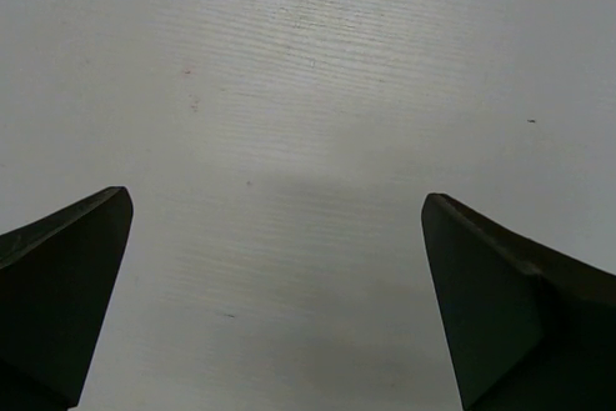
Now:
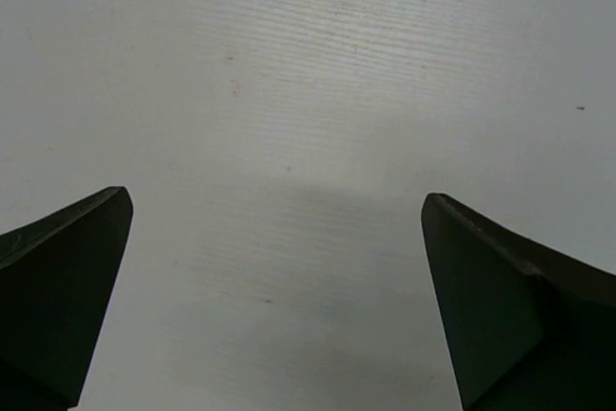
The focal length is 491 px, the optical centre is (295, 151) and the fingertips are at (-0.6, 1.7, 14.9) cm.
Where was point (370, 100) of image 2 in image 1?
[328, 113]
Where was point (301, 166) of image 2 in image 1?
[264, 177]
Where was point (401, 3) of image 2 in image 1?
[358, 17]
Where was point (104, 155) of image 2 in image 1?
[66, 166]
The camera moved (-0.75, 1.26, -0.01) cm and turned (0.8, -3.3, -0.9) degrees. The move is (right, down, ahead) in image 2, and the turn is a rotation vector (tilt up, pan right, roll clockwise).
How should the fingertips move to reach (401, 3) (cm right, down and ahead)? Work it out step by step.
Match in image 1: (358, 17)
Lens distortion: small
With the camera's turn undone = (358, 17) rotated by (-0.8, 3.3, 0.9) degrees = (389, 24)
Parallax in y = 24 - 3 = 21 px
Pixels from centre = 24 - 151 = -127 px
Depth = (focal length × move down - pixels from centre × move ahead) / parallax = (491 × 1.26 - (-127) × (-0.01)) / 21 = (618.66 - 1.27) / 21 = 617.39 / 21 = 29.4 cm
Right of the camera = (x - centre x) × depth / focal length = (401 - 295) × 29.4 / 491 = 6.3 cm
Down from the camera = (y - centre y) × depth / focal length = (3 - 151) × 29.4 / 491 = -8.9 cm
From the fingertips = (right, down, depth) - fingertips = (6.3, -8.9, 29.4) - (-0.6, 1.7, 14.9) = (6.9, -10.6, 14.5) cm
Between the fingers? no
